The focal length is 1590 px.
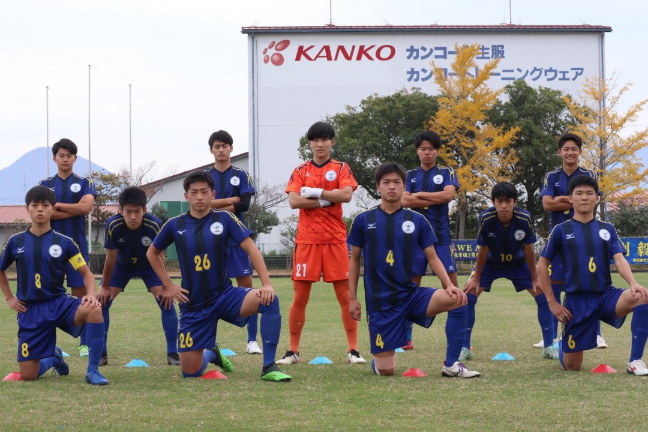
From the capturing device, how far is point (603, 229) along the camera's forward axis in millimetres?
13858

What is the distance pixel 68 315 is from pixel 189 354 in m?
1.05

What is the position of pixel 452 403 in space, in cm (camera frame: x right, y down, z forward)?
(86, 125, 1057)

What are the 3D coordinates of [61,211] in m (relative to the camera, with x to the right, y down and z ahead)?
(-2.81, -0.05, 17.01)

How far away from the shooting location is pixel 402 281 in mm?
13380

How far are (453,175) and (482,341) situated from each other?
2187mm

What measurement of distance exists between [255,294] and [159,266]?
126cm

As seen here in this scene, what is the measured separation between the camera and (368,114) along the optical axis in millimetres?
76117

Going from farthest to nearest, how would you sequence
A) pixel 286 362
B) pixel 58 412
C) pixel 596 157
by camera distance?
pixel 596 157 → pixel 286 362 → pixel 58 412

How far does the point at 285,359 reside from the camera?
49.1 ft

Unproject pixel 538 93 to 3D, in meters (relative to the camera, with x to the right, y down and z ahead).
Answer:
(10.56, -6.04, 78.27)

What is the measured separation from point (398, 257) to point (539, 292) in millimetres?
3120

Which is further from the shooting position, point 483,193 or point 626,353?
point 483,193

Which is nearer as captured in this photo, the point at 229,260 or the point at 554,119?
the point at 229,260

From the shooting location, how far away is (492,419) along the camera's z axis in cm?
958

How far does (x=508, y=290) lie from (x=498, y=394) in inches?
1004

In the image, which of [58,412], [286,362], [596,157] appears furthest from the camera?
[596,157]

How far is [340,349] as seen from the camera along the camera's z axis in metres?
17.1

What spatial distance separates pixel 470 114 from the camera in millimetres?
70601

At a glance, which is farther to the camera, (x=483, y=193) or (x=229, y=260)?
(x=483, y=193)

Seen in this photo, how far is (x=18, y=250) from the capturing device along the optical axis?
13.4m

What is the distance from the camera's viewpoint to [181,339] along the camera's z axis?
43.4 ft

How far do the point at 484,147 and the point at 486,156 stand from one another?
101 centimetres
